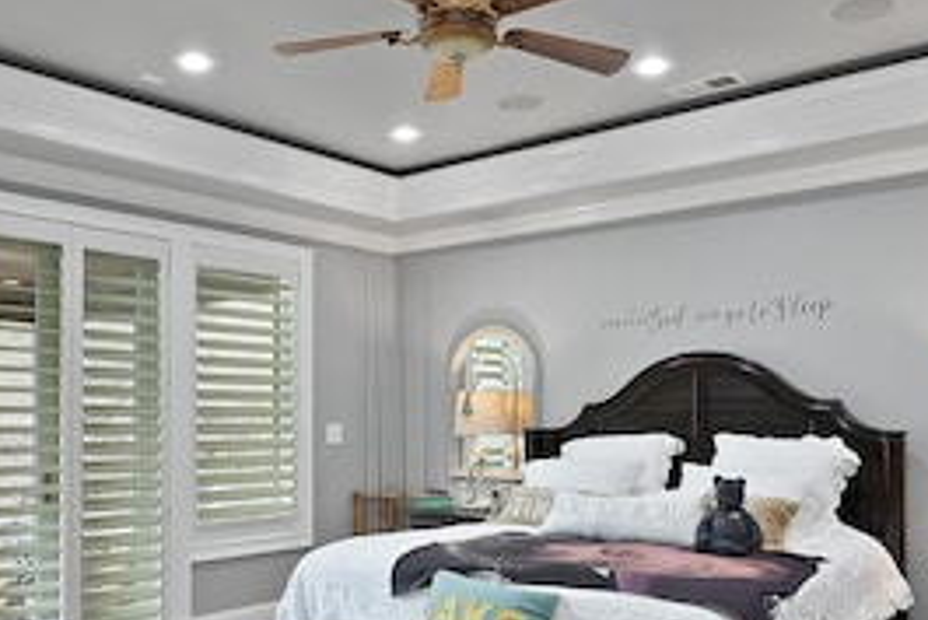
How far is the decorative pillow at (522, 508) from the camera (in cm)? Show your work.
Opposite edges: (489, 518), (553, 489)
True size ~ 35.9 cm
Apparent size = sqrt((553 - 489)**2 + (518 - 489)**2) = 70 px
Focal length ~ 1000 px
Distance = focal length * true size / apparent size = 1000 * 35.9 / 70 = 512.9 cm
